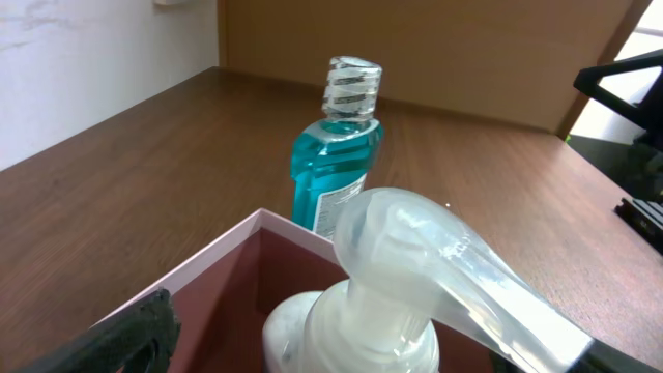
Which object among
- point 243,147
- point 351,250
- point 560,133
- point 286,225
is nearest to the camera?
point 351,250

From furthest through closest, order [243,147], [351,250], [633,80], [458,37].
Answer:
1. [458,37]
2. [243,147]
3. [633,80]
4. [351,250]

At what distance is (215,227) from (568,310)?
330 millimetres

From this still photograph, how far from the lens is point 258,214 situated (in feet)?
0.652

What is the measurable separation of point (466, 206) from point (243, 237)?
0.316m

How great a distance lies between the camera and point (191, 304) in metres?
0.168

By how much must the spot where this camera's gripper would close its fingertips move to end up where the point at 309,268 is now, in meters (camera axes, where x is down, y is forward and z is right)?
(0.014, 0.102, -0.012)

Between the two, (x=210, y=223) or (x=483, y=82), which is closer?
(x=210, y=223)

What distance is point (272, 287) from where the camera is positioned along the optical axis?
0.725 feet

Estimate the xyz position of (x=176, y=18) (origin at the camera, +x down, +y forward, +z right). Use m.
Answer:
(-0.309, 0.610, -0.284)

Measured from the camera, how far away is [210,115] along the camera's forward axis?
1.792 feet

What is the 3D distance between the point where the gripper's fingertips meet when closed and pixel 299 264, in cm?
10.7

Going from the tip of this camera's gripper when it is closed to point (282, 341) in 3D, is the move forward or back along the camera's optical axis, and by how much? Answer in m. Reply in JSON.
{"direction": "forward", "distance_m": 0.028}

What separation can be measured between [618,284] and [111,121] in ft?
2.140

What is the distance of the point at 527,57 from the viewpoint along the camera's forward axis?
69.4cm

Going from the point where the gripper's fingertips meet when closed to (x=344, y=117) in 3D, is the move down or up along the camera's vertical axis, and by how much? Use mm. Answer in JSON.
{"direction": "up", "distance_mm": 76}

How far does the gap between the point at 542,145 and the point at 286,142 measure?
0.509m

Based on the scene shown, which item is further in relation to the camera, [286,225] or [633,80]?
[633,80]

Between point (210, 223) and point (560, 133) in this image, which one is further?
point (560, 133)

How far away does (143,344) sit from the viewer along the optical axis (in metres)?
0.079

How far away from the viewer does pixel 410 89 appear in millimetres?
764

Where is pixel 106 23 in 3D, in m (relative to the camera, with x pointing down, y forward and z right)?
(-0.220, 0.446, -0.303)

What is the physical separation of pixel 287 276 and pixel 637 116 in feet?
1.003

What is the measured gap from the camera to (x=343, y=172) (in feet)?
0.724

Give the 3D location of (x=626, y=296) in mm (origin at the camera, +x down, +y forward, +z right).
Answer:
(105, 320, 283)

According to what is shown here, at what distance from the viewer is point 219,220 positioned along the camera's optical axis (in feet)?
1.089

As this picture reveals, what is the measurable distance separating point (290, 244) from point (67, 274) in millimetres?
188
